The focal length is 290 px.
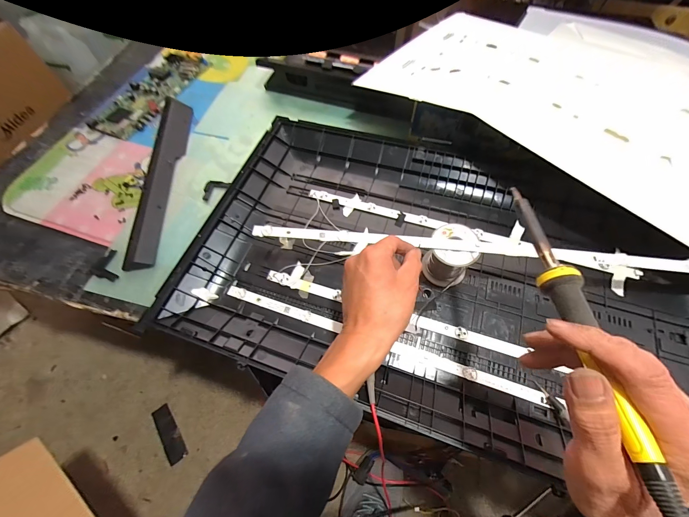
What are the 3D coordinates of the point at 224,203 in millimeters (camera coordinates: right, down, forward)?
(-192, -88, 464)

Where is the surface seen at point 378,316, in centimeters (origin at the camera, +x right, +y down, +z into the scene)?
(3.2, 5.4, 26.9)

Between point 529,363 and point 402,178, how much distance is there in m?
0.351

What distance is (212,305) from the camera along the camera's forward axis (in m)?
0.411

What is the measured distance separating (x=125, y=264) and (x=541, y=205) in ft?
2.138

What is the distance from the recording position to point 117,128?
58.0cm

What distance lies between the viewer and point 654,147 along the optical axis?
0.419 m

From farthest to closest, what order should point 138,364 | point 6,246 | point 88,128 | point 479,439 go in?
point 138,364
point 88,128
point 6,246
point 479,439

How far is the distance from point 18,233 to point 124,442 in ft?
1.433

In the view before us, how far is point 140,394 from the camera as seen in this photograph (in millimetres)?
628

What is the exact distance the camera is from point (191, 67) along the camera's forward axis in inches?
26.66

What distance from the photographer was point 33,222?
49.3cm

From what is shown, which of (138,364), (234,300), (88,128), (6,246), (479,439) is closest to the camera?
(479,439)

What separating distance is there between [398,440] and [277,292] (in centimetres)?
32.2

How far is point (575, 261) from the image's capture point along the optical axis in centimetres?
40.6

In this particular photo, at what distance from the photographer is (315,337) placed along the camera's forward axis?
1.289ft

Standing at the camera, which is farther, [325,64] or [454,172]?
[325,64]

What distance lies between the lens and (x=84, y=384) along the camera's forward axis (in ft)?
2.085

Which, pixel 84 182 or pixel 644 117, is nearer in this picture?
pixel 644 117

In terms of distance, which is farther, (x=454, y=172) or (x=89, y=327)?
(x=89, y=327)

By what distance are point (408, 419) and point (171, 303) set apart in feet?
1.100

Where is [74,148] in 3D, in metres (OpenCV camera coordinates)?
(-0.528, -0.216, 0.566)

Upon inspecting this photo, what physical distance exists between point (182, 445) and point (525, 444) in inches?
24.11
